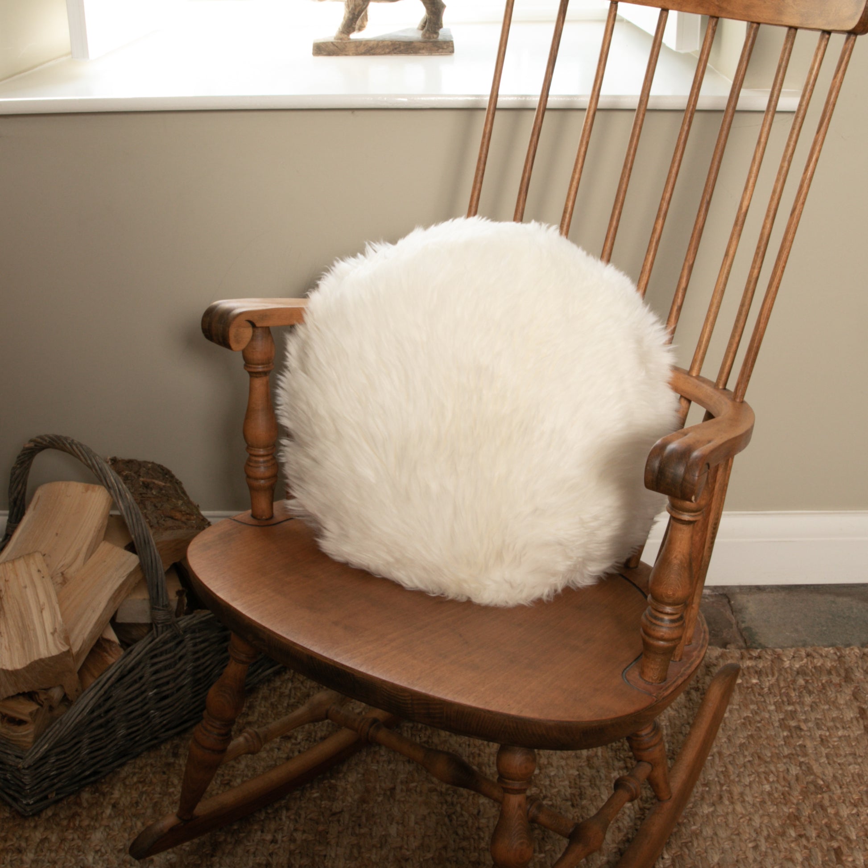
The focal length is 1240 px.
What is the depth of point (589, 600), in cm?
126.6
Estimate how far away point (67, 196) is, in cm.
158.8
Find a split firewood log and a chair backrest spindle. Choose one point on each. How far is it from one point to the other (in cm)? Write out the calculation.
Split firewood log: at (96, 595), depth: about 146.2 cm
Chair backrest spindle: at (794, 218), depth: about 124.9 cm
Difference across the image: about 86.2 cm
Depth difference = 146.2 - 124.9 = 21.3 cm
Straight-line distance = sqrt(difference across the image^2 + depth difference^2) = sqrt(86.2^2 + 21.3^2) = 88.8 cm
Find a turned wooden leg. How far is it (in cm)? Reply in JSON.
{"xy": [216, 726], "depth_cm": 131.1}
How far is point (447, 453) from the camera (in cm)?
121.8
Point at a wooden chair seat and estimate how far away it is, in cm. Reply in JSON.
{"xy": [441, 641], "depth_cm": 117.3}
